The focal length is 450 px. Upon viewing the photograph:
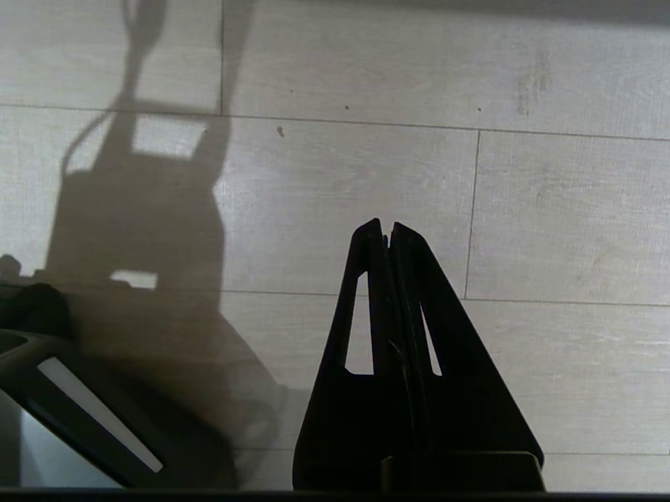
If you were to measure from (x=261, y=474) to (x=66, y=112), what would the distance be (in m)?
0.48

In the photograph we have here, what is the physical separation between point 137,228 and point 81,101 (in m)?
0.15

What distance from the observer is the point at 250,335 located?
1.759ft

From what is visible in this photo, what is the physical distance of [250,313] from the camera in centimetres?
53.3

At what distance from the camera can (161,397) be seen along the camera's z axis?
1.784 feet

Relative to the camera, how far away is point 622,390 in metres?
0.55

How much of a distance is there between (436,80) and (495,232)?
0.19 m

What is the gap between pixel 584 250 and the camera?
0.53 m

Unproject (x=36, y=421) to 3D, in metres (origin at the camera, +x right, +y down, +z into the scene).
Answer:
(-0.187, 0.107, 0.285)

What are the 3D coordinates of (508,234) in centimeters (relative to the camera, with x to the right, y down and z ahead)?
(20.3, -1.9, 52.2)

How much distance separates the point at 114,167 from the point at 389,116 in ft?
1.02

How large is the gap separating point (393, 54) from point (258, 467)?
51.7cm

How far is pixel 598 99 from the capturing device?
1.639ft

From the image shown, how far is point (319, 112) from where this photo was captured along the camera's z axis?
0.50 metres

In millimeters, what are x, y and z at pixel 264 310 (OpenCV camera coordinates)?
(-83, 70, 533)

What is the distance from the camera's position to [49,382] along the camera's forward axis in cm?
30.8

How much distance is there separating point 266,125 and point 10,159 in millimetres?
284

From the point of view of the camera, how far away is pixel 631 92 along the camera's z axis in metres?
0.50
